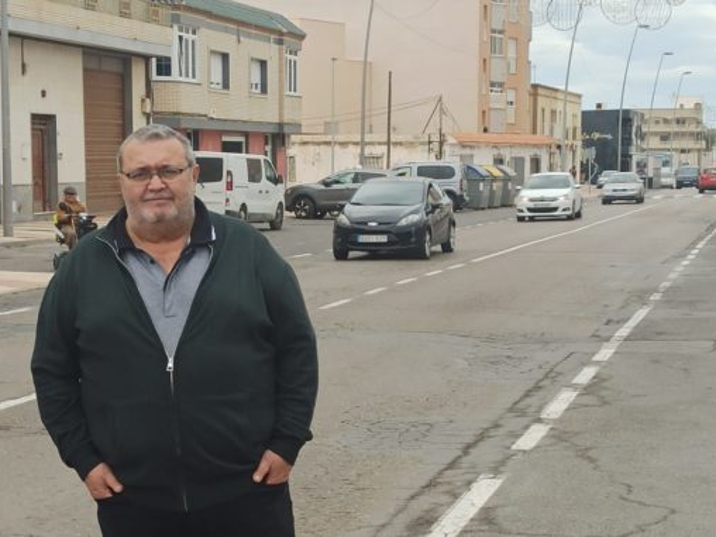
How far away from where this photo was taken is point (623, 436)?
25.9 feet

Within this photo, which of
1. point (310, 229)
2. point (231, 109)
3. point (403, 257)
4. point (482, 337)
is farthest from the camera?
point (231, 109)

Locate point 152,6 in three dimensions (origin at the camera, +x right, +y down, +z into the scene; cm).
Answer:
(-652, -833, 3847)

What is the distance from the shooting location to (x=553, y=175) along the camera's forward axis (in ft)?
136

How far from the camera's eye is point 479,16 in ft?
258

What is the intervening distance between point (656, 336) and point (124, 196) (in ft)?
33.1

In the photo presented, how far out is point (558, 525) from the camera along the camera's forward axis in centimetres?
588

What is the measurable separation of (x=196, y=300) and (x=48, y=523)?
3000 mm

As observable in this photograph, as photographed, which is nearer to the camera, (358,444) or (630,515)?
(630,515)

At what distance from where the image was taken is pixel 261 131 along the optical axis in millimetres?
47463

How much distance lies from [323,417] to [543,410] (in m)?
1.62

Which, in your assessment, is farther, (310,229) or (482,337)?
(310,229)

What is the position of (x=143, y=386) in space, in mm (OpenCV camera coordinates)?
(-582, 321, 3276)

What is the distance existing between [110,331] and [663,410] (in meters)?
6.21

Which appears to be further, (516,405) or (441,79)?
(441,79)

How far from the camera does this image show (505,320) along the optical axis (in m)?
14.2

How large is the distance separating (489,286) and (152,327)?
1489cm

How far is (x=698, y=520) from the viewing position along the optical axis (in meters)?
5.97

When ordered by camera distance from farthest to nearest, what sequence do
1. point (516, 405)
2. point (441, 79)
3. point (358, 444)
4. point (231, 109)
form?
point (441, 79) > point (231, 109) > point (516, 405) > point (358, 444)

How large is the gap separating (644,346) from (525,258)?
1128 centimetres

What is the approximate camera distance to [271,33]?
158 feet

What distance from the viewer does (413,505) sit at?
6.23 m

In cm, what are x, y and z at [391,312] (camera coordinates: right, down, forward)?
(40, 53, 1479)
